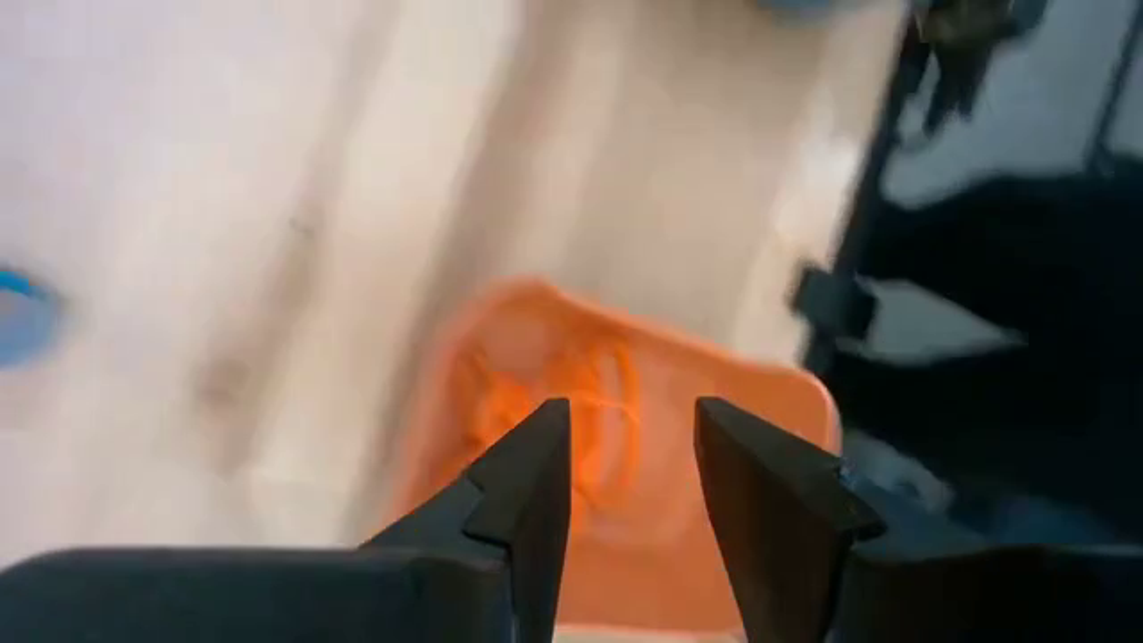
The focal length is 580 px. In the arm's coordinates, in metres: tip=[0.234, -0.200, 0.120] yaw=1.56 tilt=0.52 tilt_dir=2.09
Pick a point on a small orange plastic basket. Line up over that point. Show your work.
Small orange plastic basket: at (533, 347)
Spot straight below the gripper: (462, 350)
Error right in the image ≈ 0.029 m
Error up in the image ≈ 0.000 m
Image right, in the arm's axes = (cos(yaw), sin(yaw)) = (cos(1.56), sin(1.56)) = (0.011, 1.000)
Image up, in the arm's axes = (-sin(yaw), cos(yaw)) = (-1.000, 0.011)
Move = error right × image right + error up × image up = 0.029 × (0.011, 1.000) + 0.000 × (-1.000, 0.011) = (0.000, 0.029) m
New position = tip + move = (0.234, -0.200) + (0.000, 0.029) = (0.234, -0.171) m
Distance to move = √(0.000² + 0.029²) = 0.029 m
Lined up to begin with (within 0.02 m)? 0.029 ≥ 0.02, so no
